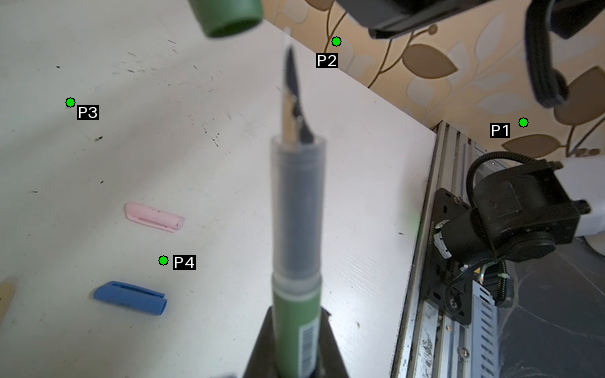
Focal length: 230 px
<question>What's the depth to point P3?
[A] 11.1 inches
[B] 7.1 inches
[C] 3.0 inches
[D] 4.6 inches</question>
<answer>A</answer>
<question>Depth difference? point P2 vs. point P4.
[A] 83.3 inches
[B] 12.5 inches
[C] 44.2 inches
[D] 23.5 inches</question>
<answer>B</answer>
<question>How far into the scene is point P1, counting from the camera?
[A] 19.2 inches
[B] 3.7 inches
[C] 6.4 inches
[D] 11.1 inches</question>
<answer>A</answer>
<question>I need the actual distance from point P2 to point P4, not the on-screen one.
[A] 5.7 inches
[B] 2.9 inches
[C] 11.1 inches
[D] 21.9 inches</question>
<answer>D</answer>
